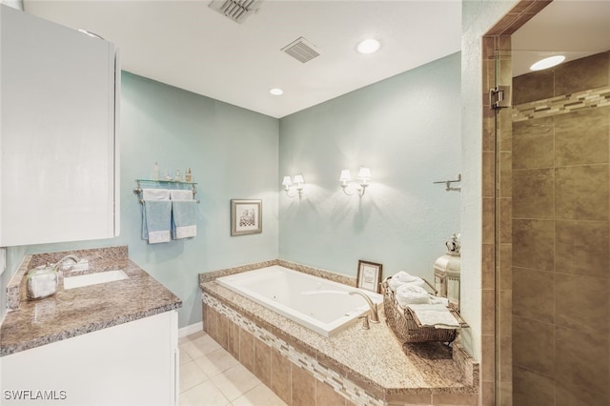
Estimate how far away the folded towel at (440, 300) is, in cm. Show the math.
Endpoints: (430, 299), (448, 303)
Real size ≈ 11.7 cm
Size in pixels = sqrt((448 - 430)^2 + (303 - 299)^2) = 18 px
Focal length ≈ 240 px
Distance = focal length * real size / size in pixels = 240 * 11.7 / 18 = 156.0 cm
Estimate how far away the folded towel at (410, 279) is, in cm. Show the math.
Endpoints: (388, 283), (424, 280)
Real size ≈ 26.2 cm
Size in pixels = sqrt((424 - 388)^2 + (283 - 280)^2) = 36 px
Distance = focal length * real size / size in pixels = 240 * 26.2 / 36 = 174.7 cm
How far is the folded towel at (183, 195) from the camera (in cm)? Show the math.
Endpoints: (170, 195), (193, 195)
Real size ≈ 24.8 cm
Size in pixels = 193 - 170 = 23 px
Distance = focal length * real size / size in pixels = 240 * 24.8 / 23 = 258.8 cm
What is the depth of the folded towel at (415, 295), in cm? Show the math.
Endpoints: (395, 296), (429, 294)
Real size ≈ 21.6 cm
Size in pixels = sqrt((429 - 395)^2 + (296 - 294)^2) = 34 px
Distance = focal length * real size / size in pixels = 240 * 21.6 / 34 = 152.5 cm
